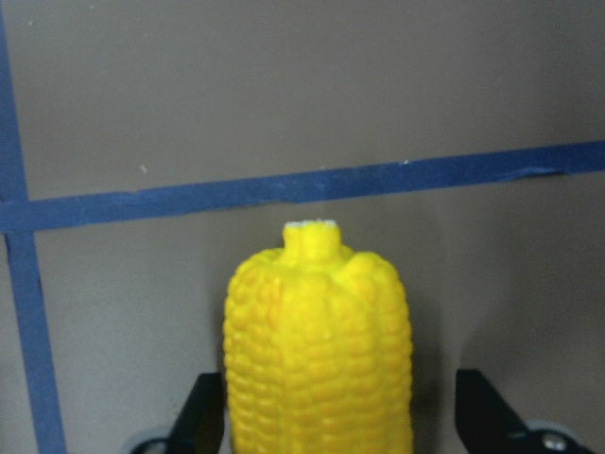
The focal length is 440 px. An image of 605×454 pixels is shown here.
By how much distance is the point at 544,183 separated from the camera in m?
0.142

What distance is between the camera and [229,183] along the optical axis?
142 mm

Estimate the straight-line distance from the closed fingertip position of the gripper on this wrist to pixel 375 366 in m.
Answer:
0.061

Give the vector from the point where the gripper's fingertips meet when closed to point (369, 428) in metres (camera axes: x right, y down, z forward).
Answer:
(0.004, -0.010, -0.055)

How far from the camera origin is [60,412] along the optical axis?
14.9 cm

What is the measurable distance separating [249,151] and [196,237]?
33 mm

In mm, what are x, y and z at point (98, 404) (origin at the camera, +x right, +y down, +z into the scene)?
(-69, 60, 148)

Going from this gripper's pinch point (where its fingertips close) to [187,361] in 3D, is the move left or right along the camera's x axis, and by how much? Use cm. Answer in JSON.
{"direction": "left", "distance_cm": 5.1}

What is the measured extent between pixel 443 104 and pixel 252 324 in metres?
0.091

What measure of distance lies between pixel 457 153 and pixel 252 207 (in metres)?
0.068

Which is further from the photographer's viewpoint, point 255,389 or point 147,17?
point 147,17

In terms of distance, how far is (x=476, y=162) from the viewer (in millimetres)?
141

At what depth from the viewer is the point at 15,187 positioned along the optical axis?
0.466 feet

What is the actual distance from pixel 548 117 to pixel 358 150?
0.062 meters

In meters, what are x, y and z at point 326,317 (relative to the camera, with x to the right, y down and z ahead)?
(0.005, 0.021, 0.102)

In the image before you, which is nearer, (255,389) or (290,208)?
(255,389)

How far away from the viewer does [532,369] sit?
0.147m

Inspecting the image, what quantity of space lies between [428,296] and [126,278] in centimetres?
10.0

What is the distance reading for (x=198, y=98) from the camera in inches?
5.49

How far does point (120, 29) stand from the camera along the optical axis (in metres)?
0.138

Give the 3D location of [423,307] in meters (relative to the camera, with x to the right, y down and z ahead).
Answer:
(0.040, 0.026, 0.145)

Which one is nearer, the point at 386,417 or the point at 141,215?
the point at 386,417

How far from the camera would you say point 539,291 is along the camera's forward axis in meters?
0.144
